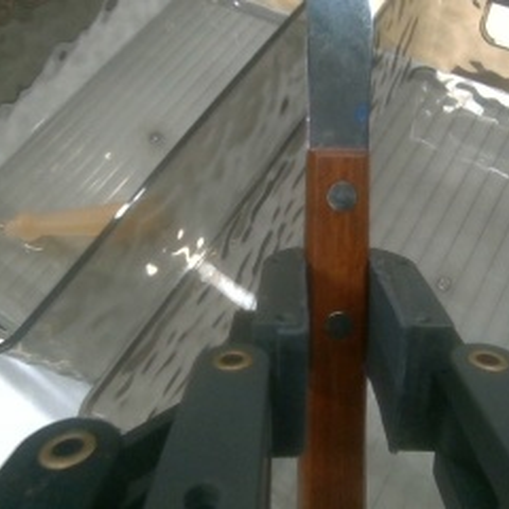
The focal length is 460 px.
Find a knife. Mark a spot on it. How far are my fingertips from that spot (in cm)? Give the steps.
Where the fingertips would meet: at (330, 281), depth ≈ 11.2 cm
Knife: at (334, 319), depth ≈ 8.6 cm
Ahead = object depth − fingertip depth = 8.6 − 11.2 = -2.6 cm
Right of the fingertips ≈ -0.1 cm
Down from the fingertips ≈ 0.5 cm
Total distance = √(ahead² + right² + down²) = √((-2.6)² + (-0.1)² + 0.5²) = 2.6 cm
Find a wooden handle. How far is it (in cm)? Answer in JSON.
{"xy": [336, 227], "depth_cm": 8.3}
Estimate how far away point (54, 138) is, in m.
0.284
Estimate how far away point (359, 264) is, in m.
0.084
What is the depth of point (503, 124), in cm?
26.0
